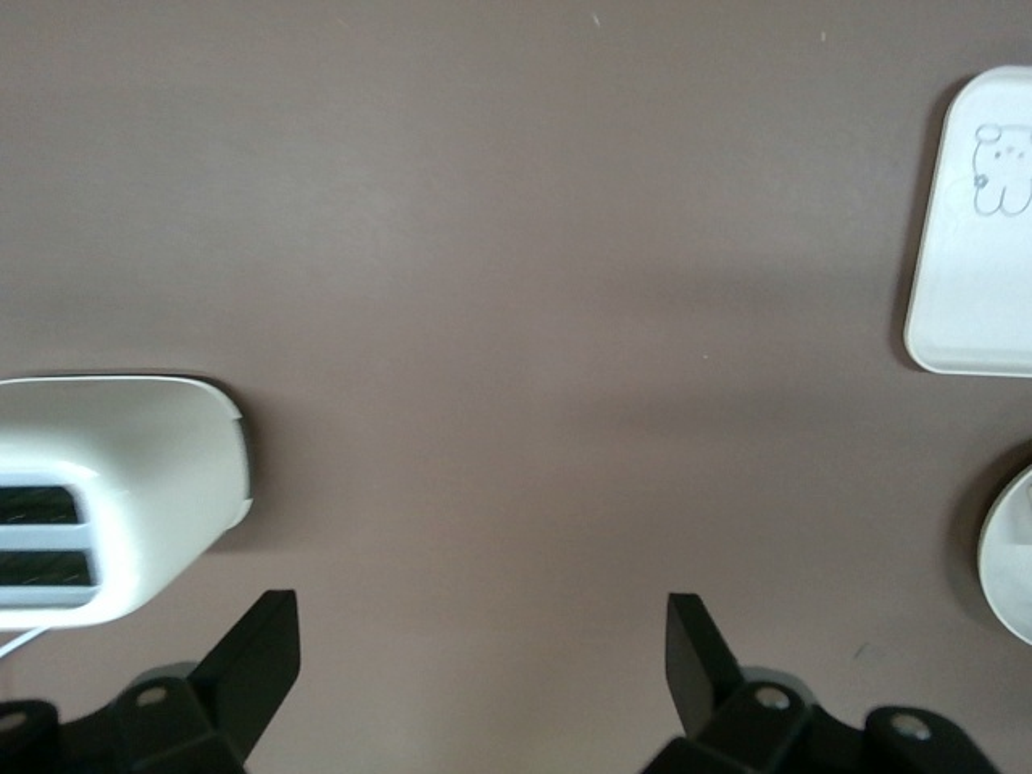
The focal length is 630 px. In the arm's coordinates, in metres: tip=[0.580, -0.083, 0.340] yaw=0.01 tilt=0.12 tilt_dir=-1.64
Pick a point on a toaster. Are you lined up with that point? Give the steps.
Toaster: pixel (113, 502)
Spot straight below the gripper: (512, 383)
Offset right in the image ≈ -0.229 m
Offset up in the image ≈ -0.037 m
Image right, in the arm's axes = (cos(yaw), sin(yaw)) = (cos(0.01), sin(0.01)) = (1.000, 0.010)
Image up, in the arm's axes = (-sin(yaw), cos(yaw)) = (-0.010, 1.000)
Move = offset right · image right + offset up · image up = -0.229 · (1.000, 0.010) + (-0.037) · (-0.010, 1.000) = (-0.229, -0.039) m
Goal = tip + move = (0.580, -0.083) + (-0.229, -0.039) = (0.351, -0.122) m
Length of the move = √((-0.229)² + (-0.039)²) = 0.232 m
Lined up (within 0.02 m)? 0.232 ≥ 0.02, so no
